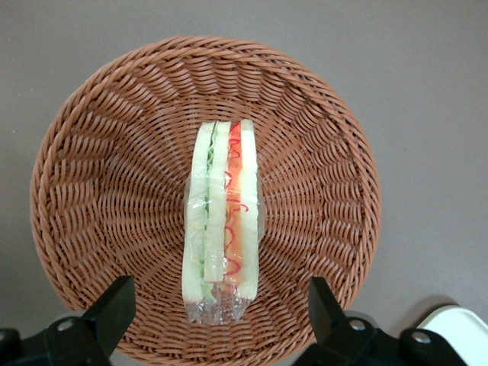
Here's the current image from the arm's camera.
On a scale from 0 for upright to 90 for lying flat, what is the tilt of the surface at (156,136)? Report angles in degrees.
89°

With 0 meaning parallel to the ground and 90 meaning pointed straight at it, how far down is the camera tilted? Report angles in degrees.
81°

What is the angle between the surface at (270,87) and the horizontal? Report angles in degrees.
65°

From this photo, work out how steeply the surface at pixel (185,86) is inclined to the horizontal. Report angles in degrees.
64°

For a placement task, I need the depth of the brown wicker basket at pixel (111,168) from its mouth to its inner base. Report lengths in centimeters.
5.0 centimetres

